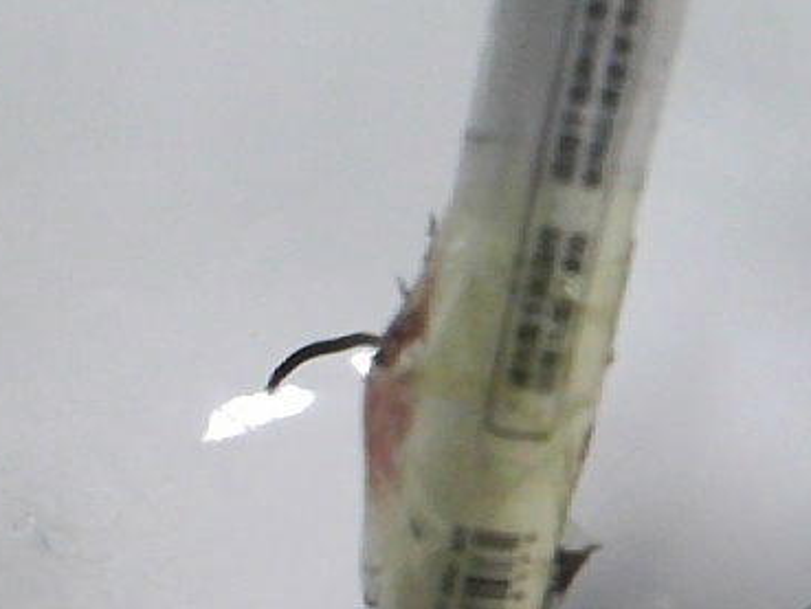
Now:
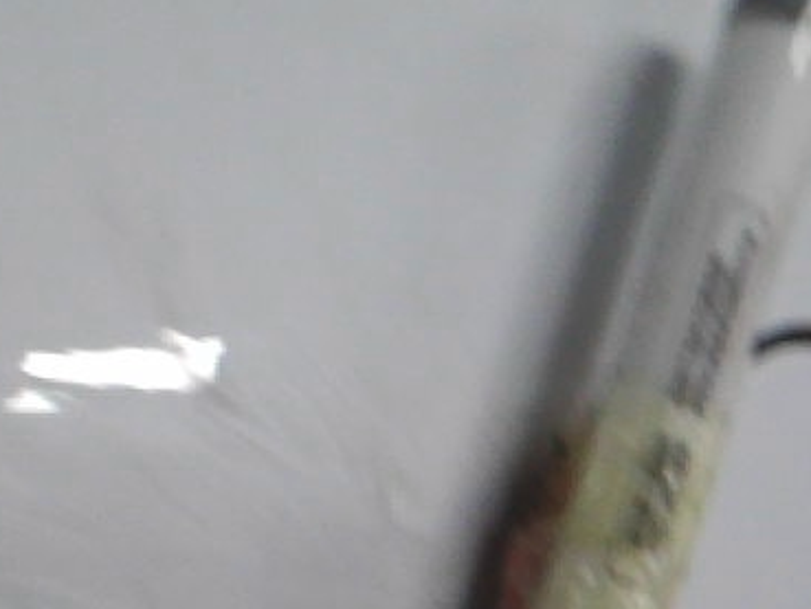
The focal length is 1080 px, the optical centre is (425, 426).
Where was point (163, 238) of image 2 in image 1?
out of view
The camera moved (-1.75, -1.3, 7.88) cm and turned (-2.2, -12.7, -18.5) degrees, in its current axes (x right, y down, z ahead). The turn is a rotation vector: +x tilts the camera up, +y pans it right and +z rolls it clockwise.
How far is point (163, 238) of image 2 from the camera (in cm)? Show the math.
Match in image 1: out of view, so can't triangulate
Depth ≈ 10.7 cm
